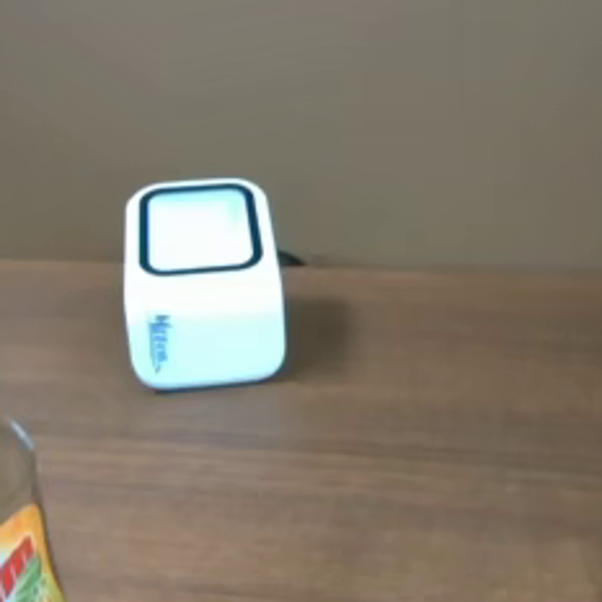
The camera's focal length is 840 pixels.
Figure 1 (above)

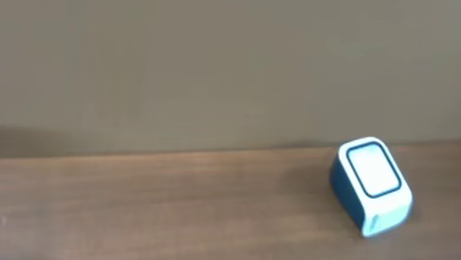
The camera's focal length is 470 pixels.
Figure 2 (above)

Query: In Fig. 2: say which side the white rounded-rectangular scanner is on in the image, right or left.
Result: right
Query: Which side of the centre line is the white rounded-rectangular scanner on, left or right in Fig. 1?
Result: left
